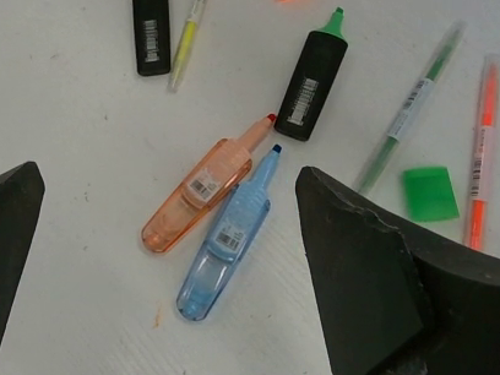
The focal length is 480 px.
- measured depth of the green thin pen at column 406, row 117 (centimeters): 30
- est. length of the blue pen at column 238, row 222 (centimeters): 12
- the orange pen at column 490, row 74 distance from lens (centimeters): 31
